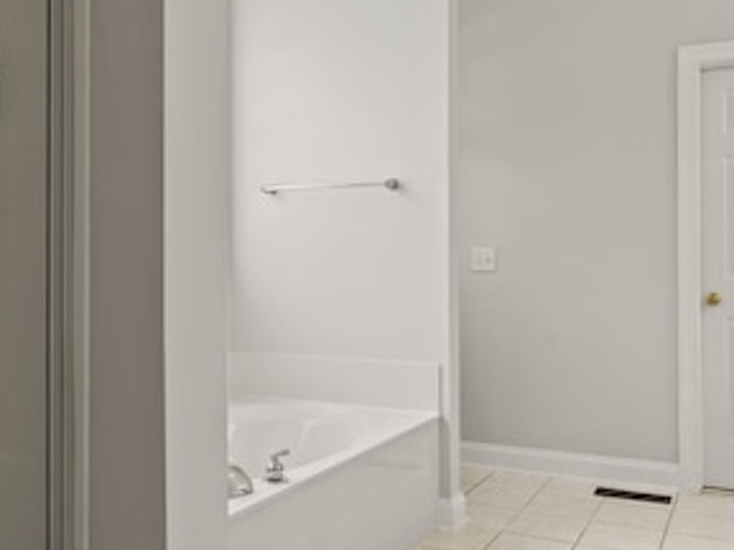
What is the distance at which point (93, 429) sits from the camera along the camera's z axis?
164cm

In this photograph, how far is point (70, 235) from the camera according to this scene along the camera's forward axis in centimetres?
164

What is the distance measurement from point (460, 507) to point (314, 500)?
1054 millimetres

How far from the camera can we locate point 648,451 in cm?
356

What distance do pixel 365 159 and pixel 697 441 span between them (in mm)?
1962

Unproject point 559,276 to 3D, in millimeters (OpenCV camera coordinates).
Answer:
(941, 5, 3725)

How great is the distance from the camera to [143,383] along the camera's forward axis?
1.58 m

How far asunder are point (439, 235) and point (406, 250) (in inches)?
6.3

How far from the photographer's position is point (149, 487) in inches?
61.8

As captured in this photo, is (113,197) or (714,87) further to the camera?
(714,87)

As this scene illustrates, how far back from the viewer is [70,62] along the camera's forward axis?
1632 mm

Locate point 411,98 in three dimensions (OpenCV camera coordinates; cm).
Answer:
(18, -72, 309)

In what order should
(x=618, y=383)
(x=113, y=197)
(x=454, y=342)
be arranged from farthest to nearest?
(x=618, y=383) > (x=454, y=342) > (x=113, y=197)

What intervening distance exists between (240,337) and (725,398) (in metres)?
2.22

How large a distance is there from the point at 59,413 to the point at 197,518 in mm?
366

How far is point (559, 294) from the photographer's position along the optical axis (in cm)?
373

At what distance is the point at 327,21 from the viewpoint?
3.31 metres

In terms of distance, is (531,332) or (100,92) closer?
(100,92)

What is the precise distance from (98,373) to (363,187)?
176 cm

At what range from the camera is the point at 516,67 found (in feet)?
12.5

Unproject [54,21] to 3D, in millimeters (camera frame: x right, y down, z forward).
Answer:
(-657, -535, 1621)

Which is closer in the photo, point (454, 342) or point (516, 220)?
point (454, 342)

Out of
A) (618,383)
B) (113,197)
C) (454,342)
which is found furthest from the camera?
(618,383)
